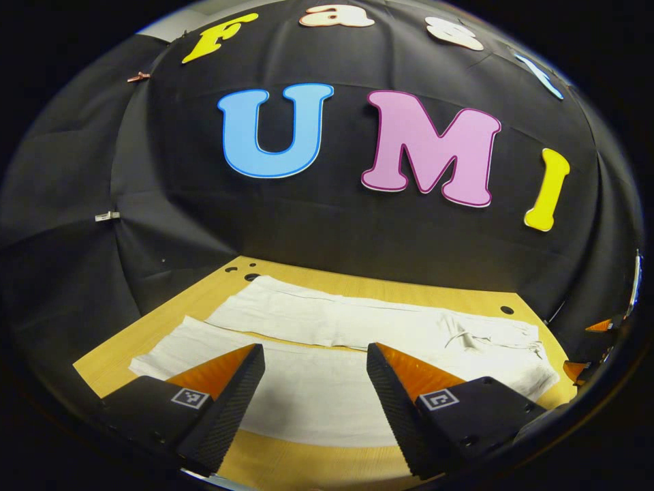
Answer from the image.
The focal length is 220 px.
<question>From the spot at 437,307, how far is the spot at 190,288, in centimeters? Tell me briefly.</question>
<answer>The 3D distance between the spot at 437,307 and the spot at 190,288 comes to 71.2 centimetres.</answer>
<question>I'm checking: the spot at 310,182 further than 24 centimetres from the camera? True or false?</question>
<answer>true</answer>
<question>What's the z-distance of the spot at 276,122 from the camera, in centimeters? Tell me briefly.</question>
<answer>The range from the camera to the spot at 276,122 is 46.3 centimetres.</answer>
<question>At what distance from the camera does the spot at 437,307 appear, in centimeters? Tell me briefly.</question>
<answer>The camera sees the spot at 437,307 at a depth of 52.7 centimetres.</answer>
